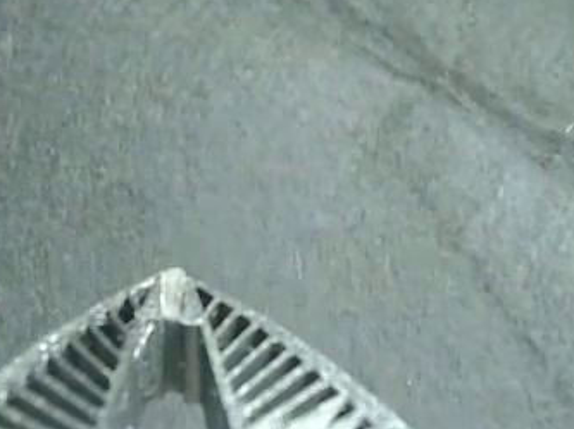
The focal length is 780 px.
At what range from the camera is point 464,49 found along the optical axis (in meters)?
0.199

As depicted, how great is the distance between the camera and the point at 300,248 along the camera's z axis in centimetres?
17.4

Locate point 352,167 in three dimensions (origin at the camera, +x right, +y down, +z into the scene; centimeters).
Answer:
(1.5, -1.1, 18.3)

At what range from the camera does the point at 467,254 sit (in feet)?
0.589

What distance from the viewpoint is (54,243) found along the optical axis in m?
0.166

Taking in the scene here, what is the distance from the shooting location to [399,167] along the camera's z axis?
18.5cm

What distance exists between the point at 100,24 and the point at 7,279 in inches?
2.58

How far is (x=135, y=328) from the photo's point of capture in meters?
0.115

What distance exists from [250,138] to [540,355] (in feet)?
0.259

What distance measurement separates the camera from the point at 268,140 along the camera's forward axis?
0.182 m

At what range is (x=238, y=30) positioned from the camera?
191 mm

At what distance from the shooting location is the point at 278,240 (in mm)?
174

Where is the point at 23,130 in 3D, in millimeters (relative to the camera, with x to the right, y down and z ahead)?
(-60, -19, 174)

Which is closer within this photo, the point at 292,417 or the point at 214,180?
the point at 292,417

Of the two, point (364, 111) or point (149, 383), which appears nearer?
point (149, 383)

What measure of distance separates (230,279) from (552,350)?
7.1 cm

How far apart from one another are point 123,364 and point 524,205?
0.371 feet

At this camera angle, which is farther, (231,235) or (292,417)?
(231,235)

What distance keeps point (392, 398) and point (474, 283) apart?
0.106 ft

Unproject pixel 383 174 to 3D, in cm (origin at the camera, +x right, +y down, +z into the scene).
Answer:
(2.2, -0.9, 18.3)

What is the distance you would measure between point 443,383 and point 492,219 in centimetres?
4.0
